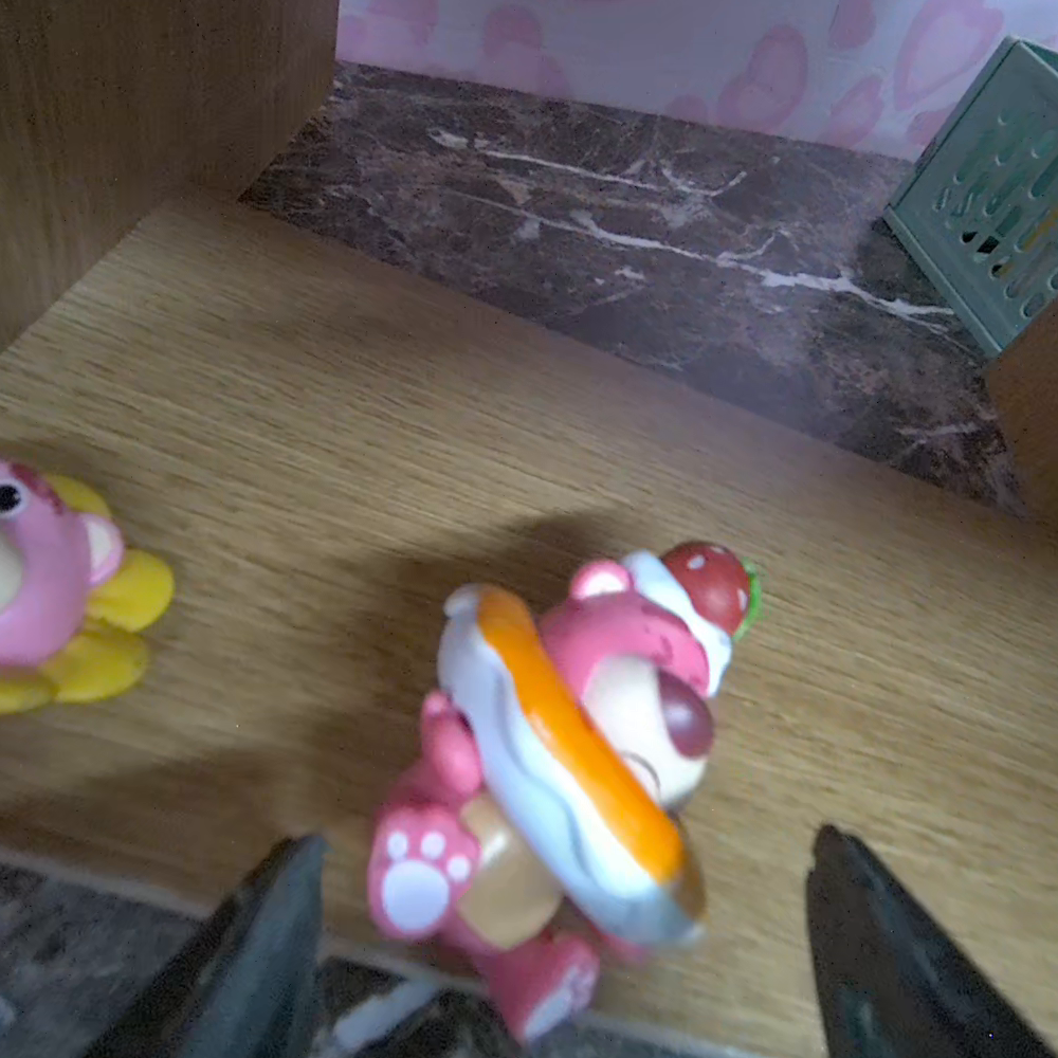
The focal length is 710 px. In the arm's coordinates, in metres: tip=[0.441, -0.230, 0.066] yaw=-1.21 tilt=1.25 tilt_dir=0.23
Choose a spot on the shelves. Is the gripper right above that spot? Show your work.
Shelves: at (343, 409)
Spot straight below the gripper: (569, 871)
Offset right in the image ≈ -0.046 m
Offset up in the image ≈ 0.095 m
Image right, in the arm's axes = (cos(yaw), sin(yaw)) = (cos(-1.21), sin(-1.21)) = (0.353, -0.936)
Image up, in the arm's axes = (-sin(yaw), cos(yaw)) = (0.936, 0.353)
Move = offset right × image right + offset up × image up = -0.046 × (0.353, -0.936) + 0.095 × (0.936, 0.353) = (0.073, 0.077) m
Target = tip + move = (0.441, -0.230) + (0.073, 0.077) = (0.514, -0.153) m
Distance to move = √(0.073² + 0.077²) = 0.106 m
Lined up (within 0.02 m)? 0.106 ≥ 0.02, so no
